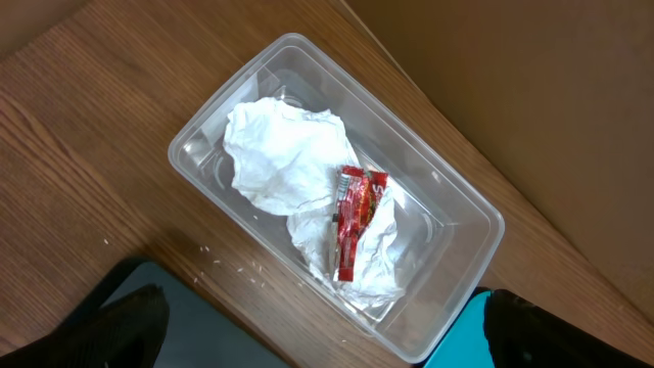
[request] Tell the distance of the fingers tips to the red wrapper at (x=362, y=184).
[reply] 0.311 metres.
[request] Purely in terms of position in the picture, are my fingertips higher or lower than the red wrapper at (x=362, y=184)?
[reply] Lower.
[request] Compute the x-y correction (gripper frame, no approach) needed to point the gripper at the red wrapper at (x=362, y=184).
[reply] Right by 0.041 metres and down by 0.104 metres.
